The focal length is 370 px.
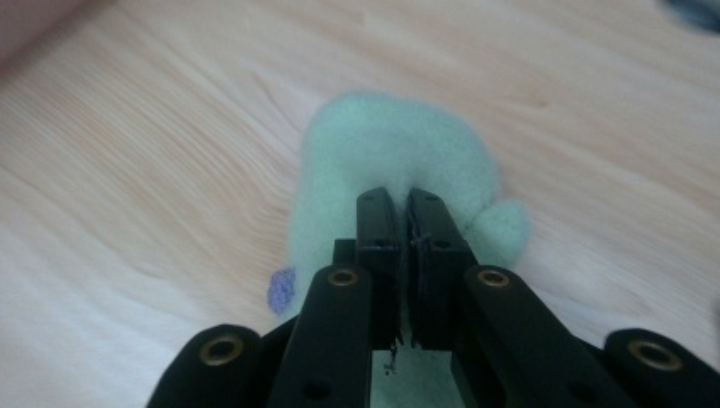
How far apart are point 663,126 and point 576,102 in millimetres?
37

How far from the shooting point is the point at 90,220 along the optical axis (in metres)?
0.154

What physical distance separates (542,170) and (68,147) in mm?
211

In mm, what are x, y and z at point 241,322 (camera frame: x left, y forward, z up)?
(44, 137, -44)

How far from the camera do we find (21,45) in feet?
0.589

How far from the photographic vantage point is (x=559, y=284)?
0.137 m

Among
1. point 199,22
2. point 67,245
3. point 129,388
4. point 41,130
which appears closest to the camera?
point 129,388

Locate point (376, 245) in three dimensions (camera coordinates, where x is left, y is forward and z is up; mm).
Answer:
(-4, 78, -9)

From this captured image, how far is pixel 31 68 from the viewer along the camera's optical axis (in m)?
0.185

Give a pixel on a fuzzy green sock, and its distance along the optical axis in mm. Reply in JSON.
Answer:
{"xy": [391, 160], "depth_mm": 131}

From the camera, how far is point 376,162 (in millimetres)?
130

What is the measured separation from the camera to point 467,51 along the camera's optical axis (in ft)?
0.587

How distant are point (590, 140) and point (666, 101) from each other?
0.043 m

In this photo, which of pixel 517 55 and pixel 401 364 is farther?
pixel 517 55

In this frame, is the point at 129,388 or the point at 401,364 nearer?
the point at 401,364

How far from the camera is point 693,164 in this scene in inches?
6.02

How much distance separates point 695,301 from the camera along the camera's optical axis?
0.133 m
